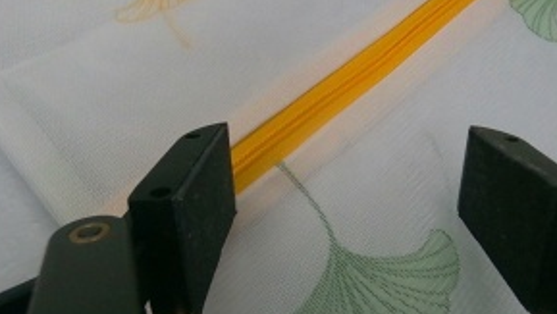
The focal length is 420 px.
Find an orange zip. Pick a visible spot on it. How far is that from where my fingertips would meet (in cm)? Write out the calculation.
Where the fingertips would meet: pixel (338, 147), depth: about 10.8 cm
Orange zip: pixel (374, 66), depth: about 13.3 cm
Ahead = object depth - fingertip depth = 13.3 - 10.8 = 2.5 cm
Right of the fingertips: about 1.3 cm
Down from the fingertips: about -2.7 cm
Total distance = sqrt(ahead^2 + right^2 + down^2) = sqrt(2.5^2 + 1.3^2 + (-2.7)^2) = 3.9 cm
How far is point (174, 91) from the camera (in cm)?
12.7
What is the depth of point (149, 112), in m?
0.123
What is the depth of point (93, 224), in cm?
7.0
